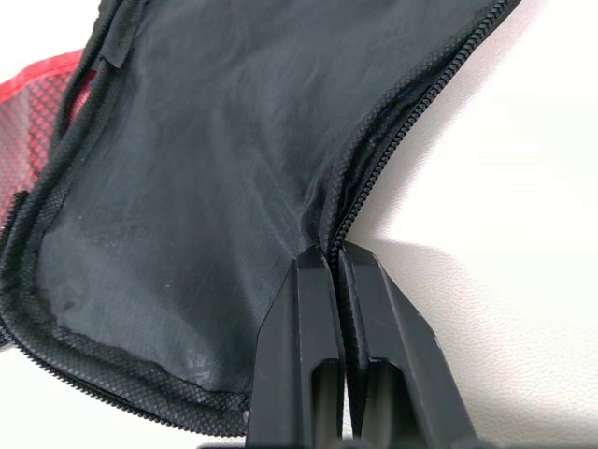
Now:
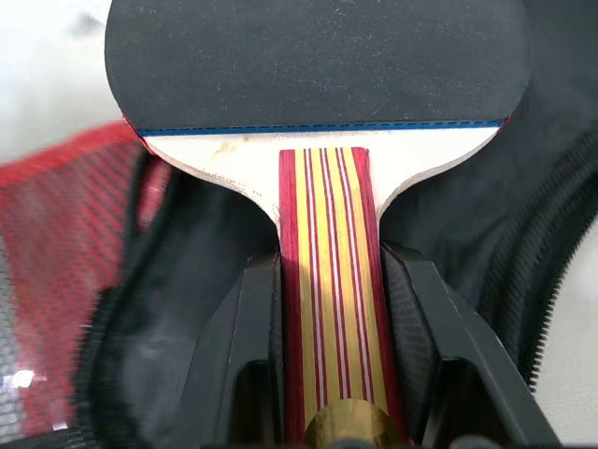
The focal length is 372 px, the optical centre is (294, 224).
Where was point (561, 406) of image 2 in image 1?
hidden
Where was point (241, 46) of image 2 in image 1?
out of view
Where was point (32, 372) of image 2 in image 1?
out of view
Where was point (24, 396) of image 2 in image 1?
out of view
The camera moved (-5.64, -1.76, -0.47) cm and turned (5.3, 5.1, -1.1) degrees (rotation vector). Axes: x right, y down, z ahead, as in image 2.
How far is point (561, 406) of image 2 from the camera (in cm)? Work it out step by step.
In image 1: hidden, so can't triangulate
Estimated depth ~ 9.6 cm
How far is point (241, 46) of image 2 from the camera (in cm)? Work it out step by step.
In image 1: out of view, so can't triangulate
Estimated depth ~ 11.8 cm
